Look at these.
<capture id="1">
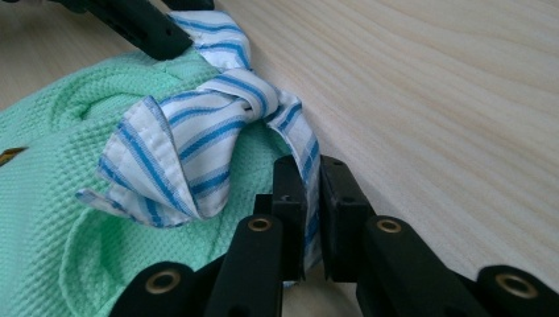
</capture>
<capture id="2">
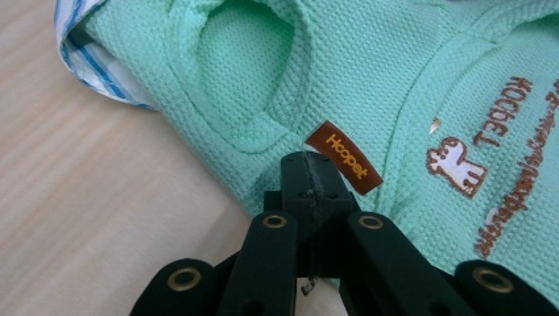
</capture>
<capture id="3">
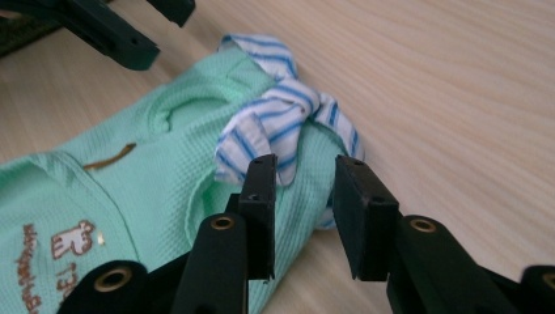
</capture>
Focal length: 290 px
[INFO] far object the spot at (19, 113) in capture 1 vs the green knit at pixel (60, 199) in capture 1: spot at (19, 113) in capture 1
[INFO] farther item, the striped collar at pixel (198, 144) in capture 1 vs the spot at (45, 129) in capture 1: spot at (45, 129) in capture 1
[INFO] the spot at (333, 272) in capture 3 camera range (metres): 0.140
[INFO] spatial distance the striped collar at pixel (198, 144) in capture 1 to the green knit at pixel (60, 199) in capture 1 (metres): 0.046
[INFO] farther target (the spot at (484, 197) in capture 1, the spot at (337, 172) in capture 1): spot at (484, 197) in capture 1
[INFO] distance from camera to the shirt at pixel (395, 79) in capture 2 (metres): 0.114
